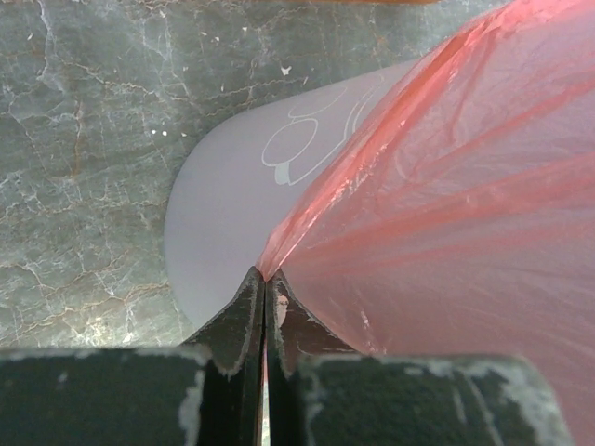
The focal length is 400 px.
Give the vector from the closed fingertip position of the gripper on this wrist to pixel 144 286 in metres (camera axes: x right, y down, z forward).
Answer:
(-0.085, 0.021, 0.101)

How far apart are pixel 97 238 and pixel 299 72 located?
20.3 centimetres

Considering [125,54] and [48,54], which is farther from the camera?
[125,54]

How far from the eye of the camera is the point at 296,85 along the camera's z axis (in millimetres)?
325

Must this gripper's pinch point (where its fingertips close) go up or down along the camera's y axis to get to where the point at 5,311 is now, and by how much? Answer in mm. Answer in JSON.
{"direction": "down", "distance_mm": 27}

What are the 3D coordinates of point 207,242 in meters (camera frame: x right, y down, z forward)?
(-0.053, 0.011, 0.234)

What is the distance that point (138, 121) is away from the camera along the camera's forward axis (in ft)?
0.778

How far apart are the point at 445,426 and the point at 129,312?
0.812 ft

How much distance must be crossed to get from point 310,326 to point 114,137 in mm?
191

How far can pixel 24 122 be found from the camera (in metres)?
0.195

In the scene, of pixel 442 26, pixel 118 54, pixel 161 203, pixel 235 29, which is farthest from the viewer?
pixel 442 26

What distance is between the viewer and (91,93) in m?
0.217

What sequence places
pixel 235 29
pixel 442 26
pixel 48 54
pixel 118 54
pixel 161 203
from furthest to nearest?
1. pixel 442 26
2. pixel 235 29
3. pixel 161 203
4. pixel 118 54
5. pixel 48 54

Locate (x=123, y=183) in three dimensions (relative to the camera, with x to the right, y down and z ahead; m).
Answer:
(-0.105, -0.024, 0.234)

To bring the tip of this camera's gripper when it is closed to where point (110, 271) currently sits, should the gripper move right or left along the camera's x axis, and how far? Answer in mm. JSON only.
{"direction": "left", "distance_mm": 100}

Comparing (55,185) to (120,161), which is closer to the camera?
(55,185)

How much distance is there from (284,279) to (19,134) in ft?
0.540

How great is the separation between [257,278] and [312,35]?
10.60 inches

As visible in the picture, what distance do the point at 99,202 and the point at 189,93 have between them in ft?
0.299

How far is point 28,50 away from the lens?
0.635 feet

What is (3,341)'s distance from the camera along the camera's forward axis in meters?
0.197

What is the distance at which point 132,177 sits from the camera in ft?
0.780

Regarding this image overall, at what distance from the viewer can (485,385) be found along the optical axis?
0.032 metres

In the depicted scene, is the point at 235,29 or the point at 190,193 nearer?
the point at 190,193

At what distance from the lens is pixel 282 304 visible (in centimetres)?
10.4

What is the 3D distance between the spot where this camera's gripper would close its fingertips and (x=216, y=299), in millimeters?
92

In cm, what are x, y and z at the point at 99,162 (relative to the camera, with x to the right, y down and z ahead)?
(-11.4, -3.5, 22.3)
